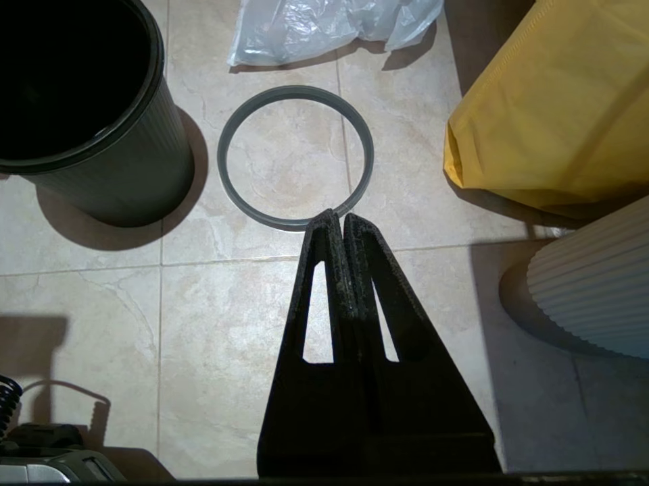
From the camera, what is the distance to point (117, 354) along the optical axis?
24.65 inches

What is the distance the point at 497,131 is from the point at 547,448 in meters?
0.448

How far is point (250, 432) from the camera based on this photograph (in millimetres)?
607

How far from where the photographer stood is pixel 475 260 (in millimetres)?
690

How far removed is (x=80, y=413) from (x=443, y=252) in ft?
1.925

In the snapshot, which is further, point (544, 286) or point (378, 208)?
point (378, 208)

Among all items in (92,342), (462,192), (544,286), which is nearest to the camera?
(544,286)

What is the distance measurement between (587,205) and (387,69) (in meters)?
0.395

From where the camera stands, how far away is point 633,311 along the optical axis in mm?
445

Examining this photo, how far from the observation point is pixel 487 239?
0.701m

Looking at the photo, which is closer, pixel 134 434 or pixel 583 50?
pixel 583 50

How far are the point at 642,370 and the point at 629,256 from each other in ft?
1.146

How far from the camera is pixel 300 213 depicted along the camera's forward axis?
70.0cm

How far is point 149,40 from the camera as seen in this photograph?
48.7 cm

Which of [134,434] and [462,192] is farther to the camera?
[462,192]

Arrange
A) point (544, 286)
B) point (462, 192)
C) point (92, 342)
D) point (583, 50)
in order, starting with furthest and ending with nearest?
point (462, 192) > point (92, 342) > point (544, 286) > point (583, 50)

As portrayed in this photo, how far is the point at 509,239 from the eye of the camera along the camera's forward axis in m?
0.703

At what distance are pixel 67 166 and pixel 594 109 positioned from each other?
0.555m

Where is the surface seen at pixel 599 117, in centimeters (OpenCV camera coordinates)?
(29.9, -13.6, 48.0)

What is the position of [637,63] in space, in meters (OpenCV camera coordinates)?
(0.294, -0.169, 0.416)

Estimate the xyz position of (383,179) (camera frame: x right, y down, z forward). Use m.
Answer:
(0.097, -0.105, 0.720)

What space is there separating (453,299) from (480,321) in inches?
1.99

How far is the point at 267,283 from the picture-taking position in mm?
667
